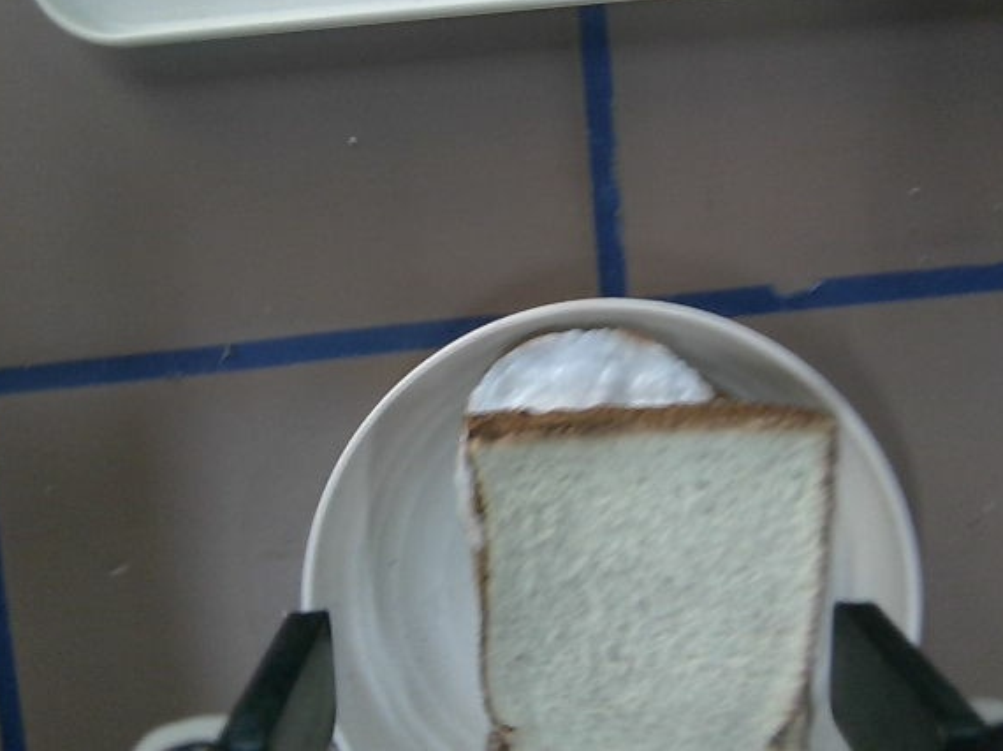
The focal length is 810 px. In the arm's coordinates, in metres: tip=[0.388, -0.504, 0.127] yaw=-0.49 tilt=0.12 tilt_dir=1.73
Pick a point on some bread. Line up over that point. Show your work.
Bread: at (650, 549)
Going straight down, the gripper lands at: (578, 529)
Error right in the image ~ 0.021 m
Error up in the image ~ -0.008 m
Image right, in the arm's axes = (cos(yaw), sin(yaw)) = (cos(-0.49), sin(-0.49)) = (0.882, -0.471)
Image up, in the arm's axes = (-sin(yaw), cos(yaw)) = (0.471, 0.882)
Move = error right * image right + error up * image up = 0.021 * (0.882, -0.471) + (-0.008) * (0.471, 0.882) = (0.015, -0.017) m
Target = tip + move = (0.388, -0.504) + (0.015, -0.017) = (0.403, -0.521) m
Distance to move = sqrt(0.015**2 + (-0.017)**2) = 0.023 m
Already lined up (within 0.02 m)? 0.023 >= 0.02, so no
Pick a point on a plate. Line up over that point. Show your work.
Plate: at (389, 565)
Going straight down, the gripper lands at: (578, 529)
Error right in the image ~ -0.066 m
Error up in the image ~ -0.023 m
Image right, in the arm's axes = (cos(yaw), sin(yaw)) = (cos(-0.49), sin(-0.49)) = (0.882, -0.471)
Image up, in the arm's axes = (-sin(yaw), cos(yaw)) = (0.471, 0.882)
Move = error right * image right + error up * image up = -0.066 * (0.882, -0.471) + (-0.023) * (0.471, 0.882) = (-0.069, 0.011) m
Target = tip + move = (0.388, -0.504) + (-0.069, 0.011) = (0.319, -0.493) m
Distance to move = sqrt((-0.069)**2 + 0.011**2) = 0.070 m
Already lined up (within 0.02 m)? 0.070 >= 0.02, so no
